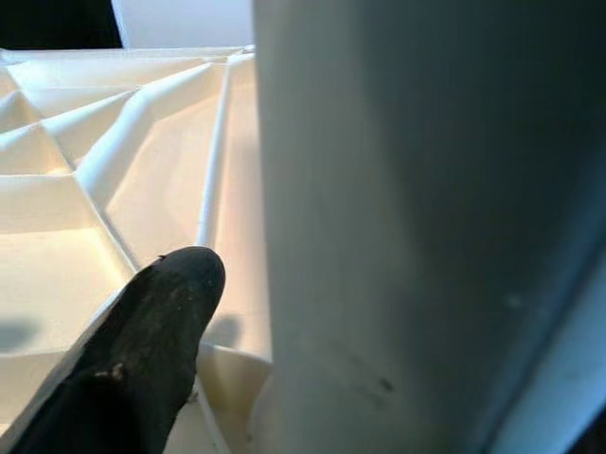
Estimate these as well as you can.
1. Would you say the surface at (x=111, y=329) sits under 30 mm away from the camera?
nope
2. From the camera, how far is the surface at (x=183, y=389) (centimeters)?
7.5 cm
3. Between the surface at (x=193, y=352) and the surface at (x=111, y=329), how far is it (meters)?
0.020 m
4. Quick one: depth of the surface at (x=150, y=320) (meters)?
0.066 m
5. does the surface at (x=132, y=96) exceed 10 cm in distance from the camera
yep
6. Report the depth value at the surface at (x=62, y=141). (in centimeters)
23.7 cm
